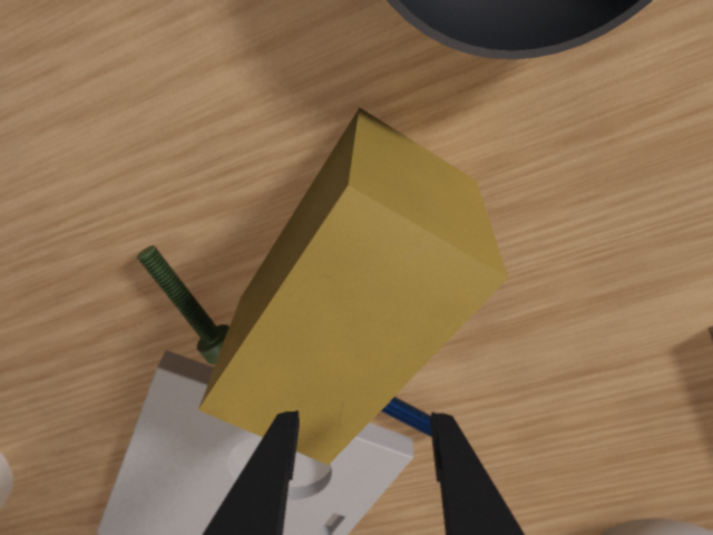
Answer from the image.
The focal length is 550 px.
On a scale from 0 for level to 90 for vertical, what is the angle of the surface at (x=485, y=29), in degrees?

About 65°

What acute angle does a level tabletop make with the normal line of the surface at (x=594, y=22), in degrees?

About 6°

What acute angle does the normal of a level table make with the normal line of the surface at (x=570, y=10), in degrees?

About 61°

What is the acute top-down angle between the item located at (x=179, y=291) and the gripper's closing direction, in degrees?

About 65°

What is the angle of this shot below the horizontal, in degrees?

About 56°

